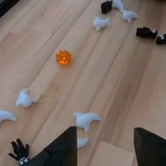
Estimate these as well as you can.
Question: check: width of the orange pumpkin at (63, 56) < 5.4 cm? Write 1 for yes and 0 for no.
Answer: 1

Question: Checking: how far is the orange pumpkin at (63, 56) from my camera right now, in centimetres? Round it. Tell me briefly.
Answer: It's 27 cm away.

